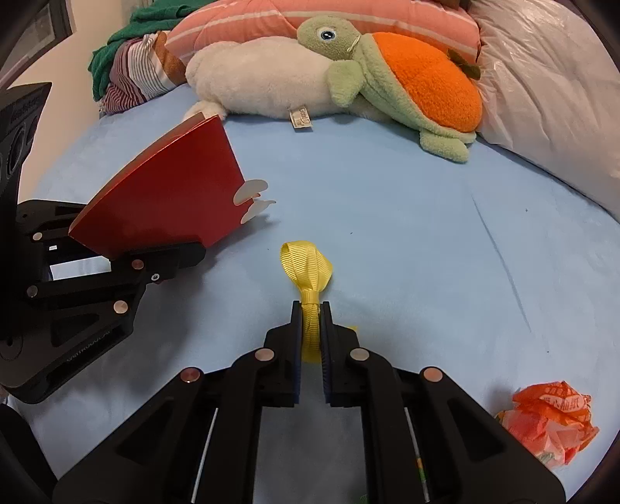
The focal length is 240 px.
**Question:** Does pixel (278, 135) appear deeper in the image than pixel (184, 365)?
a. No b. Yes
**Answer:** b

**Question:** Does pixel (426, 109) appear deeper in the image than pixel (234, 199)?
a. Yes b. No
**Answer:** a

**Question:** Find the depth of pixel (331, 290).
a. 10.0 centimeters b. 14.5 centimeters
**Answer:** b

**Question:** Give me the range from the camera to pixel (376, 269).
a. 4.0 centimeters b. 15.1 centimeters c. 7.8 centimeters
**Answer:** b

